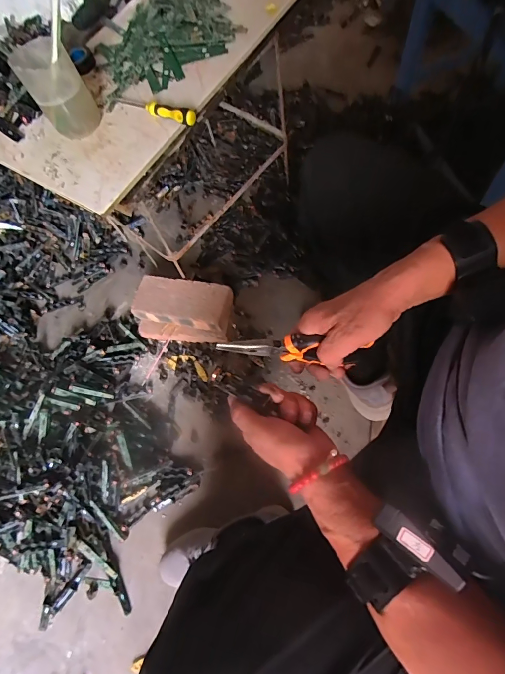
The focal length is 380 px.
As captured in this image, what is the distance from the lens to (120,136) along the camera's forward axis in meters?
0.57

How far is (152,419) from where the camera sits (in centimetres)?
82.3

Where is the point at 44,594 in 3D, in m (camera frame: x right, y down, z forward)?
(-0.395, 0.487, 0.717)

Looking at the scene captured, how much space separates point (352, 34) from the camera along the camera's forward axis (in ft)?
3.50

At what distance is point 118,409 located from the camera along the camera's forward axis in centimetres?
84.7

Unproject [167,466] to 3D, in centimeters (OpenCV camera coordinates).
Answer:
(-17.7, 26.7, 78.3)

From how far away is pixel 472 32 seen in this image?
60.3cm

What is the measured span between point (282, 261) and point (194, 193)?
33.8 cm

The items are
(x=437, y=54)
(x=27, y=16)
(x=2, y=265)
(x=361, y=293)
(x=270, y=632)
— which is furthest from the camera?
(x=27, y=16)

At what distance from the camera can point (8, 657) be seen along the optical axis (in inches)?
27.11

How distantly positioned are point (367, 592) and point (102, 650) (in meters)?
0.65

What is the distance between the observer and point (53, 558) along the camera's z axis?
2.388 ft

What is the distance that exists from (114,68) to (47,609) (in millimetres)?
968

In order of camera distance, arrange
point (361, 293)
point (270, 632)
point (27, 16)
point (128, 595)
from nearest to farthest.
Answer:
point (270, 632), point (361, 293), point (128, 595), point (27, 16)

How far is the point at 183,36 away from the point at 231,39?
80 millimetres

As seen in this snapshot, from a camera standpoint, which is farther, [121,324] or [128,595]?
[121,324]

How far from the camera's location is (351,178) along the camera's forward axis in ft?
1.53

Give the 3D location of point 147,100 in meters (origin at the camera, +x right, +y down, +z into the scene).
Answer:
(-0.164, -0.368, 0.588)

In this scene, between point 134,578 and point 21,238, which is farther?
point 21,238

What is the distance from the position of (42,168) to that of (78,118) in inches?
3.60

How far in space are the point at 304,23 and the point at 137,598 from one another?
149.8 cm

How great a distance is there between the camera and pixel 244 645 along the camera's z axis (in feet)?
0.91

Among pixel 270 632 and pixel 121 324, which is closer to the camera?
pixel 270 632
